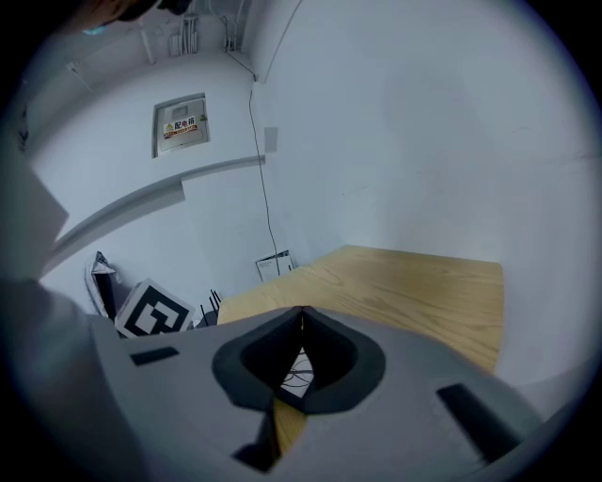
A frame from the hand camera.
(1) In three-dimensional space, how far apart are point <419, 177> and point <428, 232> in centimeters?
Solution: 16.4cm
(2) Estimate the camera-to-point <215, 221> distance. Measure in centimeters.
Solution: 93.4cm
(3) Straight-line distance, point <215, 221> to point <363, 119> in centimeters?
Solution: 104.3cm
